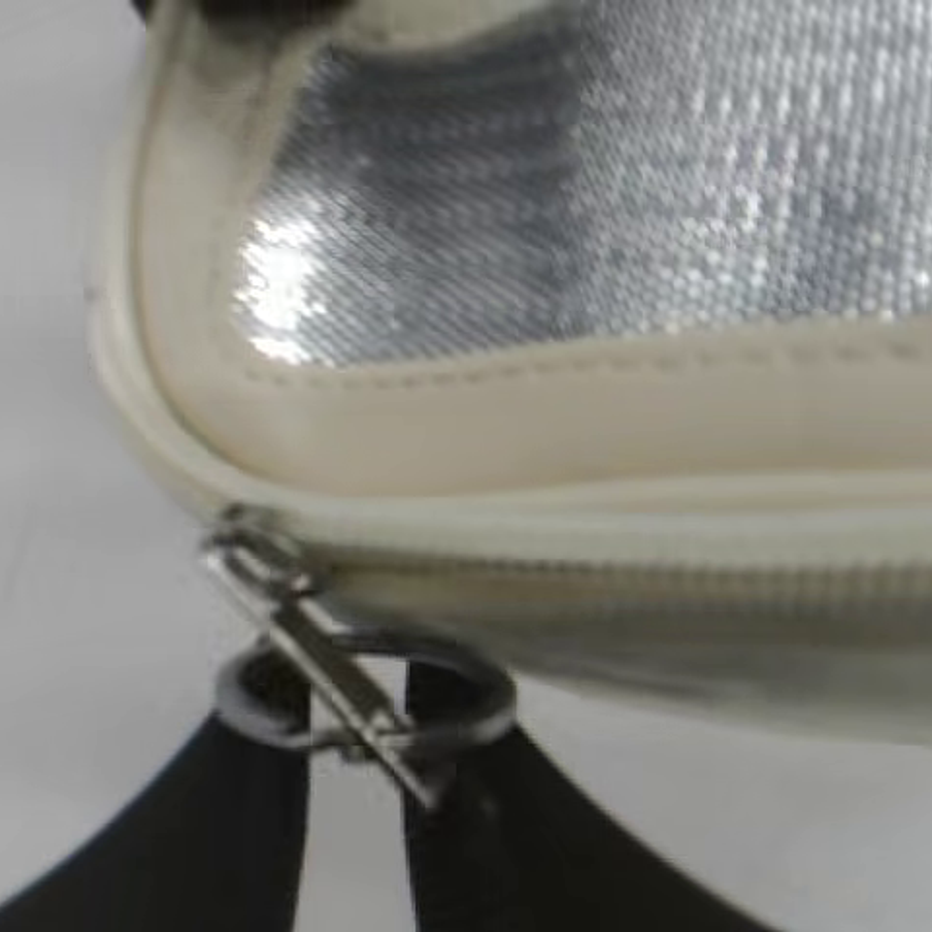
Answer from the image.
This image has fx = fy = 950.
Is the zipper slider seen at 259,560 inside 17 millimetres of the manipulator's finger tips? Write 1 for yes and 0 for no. 0
